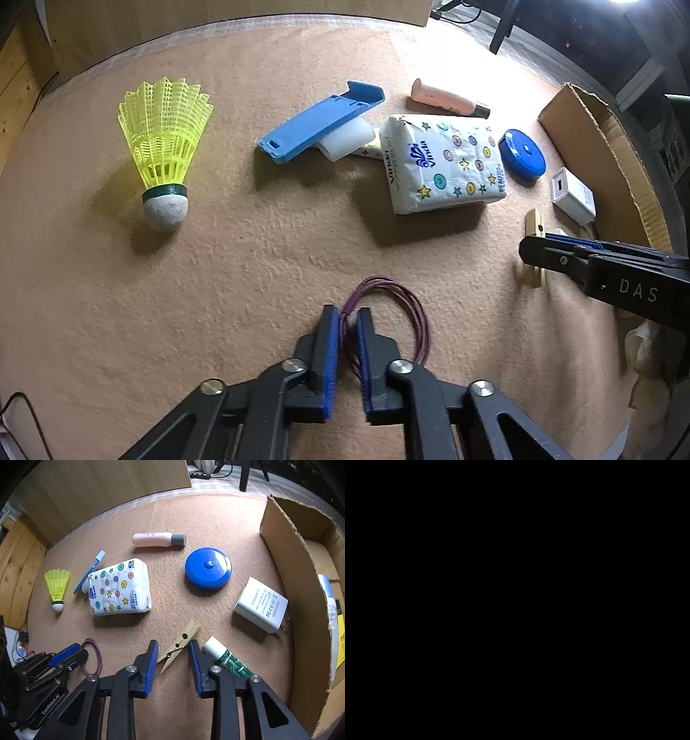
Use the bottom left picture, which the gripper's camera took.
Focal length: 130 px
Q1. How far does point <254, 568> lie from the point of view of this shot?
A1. ~126mm

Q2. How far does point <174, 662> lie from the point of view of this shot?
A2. ~126mm

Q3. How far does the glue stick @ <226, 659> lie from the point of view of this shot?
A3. ~101mm

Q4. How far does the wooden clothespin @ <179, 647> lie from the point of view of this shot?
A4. ~122mm

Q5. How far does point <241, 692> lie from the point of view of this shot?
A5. ~62mm

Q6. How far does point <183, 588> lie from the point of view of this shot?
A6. ~142mm

